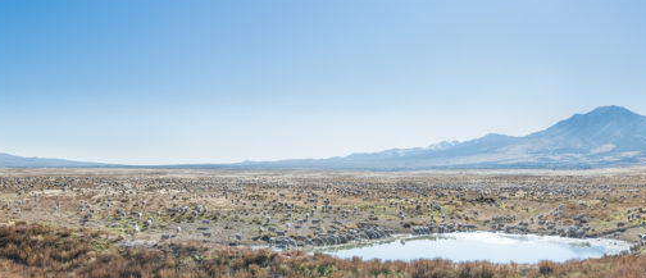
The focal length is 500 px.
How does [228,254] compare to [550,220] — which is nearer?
[228,254]

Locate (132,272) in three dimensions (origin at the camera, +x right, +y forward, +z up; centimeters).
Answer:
(-892, 2189, -624)

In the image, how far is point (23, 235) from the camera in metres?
27.5

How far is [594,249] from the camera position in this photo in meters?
32.4

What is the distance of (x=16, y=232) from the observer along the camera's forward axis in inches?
1098

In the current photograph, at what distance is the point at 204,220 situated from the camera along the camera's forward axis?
40.0 m

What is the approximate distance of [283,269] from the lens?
2323 centimetres

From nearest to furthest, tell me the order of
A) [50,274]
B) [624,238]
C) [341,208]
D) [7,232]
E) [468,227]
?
[50,274] → [7,232] → [624,238] → [468,227] → [341,208]

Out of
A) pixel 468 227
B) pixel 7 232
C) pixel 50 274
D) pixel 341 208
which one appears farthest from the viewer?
pixel 341 208

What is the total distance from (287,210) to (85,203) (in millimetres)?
21916

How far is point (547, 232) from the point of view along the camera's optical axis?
3965cm

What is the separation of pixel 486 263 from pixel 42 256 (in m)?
22.4

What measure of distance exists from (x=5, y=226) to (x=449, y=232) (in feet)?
104

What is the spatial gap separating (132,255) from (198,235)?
9.12 meters

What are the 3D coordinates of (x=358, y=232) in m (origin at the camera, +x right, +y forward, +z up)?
(2.41, 37.27, -7.15)

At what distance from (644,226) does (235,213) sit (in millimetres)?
32375

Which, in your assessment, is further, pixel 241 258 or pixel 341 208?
pixel 341 208

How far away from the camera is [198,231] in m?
35.0

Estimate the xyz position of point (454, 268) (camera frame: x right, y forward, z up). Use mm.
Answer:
(5994, 23699, -6180)

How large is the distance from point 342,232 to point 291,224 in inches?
184

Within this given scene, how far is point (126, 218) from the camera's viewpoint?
3965 centimetres

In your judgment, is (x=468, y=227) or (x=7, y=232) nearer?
(x=7, y=232)

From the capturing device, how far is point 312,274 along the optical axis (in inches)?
889
